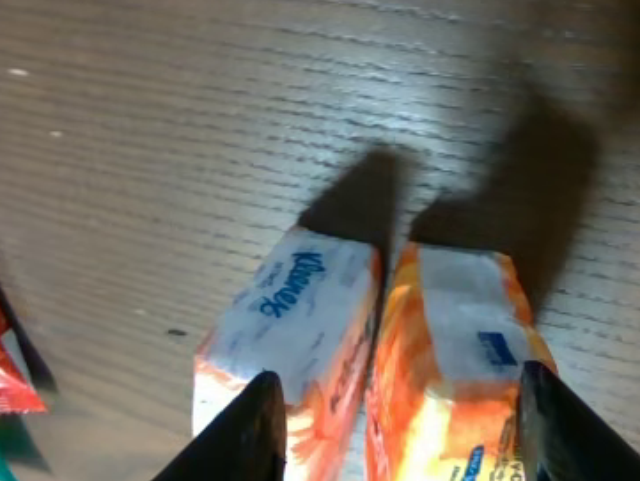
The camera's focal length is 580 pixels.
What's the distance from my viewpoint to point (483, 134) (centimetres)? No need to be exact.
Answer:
12 centimetres
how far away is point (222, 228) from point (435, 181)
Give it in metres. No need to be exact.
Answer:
0.06 metres
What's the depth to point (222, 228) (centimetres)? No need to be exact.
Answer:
16 centimetres
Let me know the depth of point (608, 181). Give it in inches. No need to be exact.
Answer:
4 inches
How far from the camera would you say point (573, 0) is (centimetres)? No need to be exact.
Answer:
10 centimetres
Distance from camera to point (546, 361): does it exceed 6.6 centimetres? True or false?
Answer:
true
